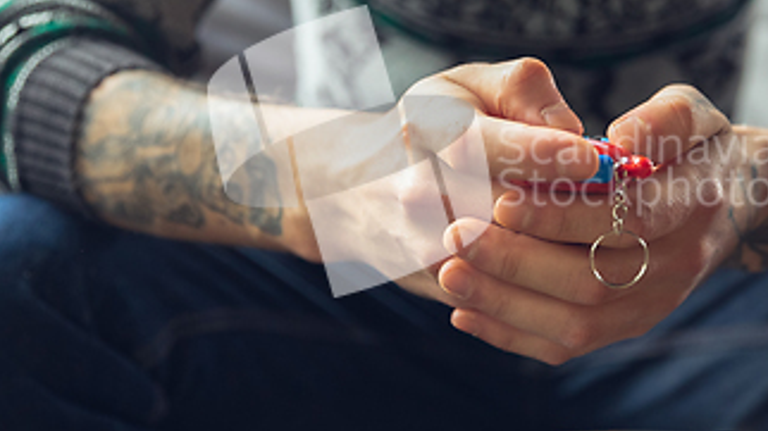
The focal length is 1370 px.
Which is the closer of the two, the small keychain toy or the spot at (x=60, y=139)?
small keychain toy
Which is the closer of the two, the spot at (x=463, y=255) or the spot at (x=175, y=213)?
spot at (x=463, y=255)
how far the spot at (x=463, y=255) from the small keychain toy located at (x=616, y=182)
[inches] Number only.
3
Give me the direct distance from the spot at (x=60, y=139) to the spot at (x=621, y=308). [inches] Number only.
13
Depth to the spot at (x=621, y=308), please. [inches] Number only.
25
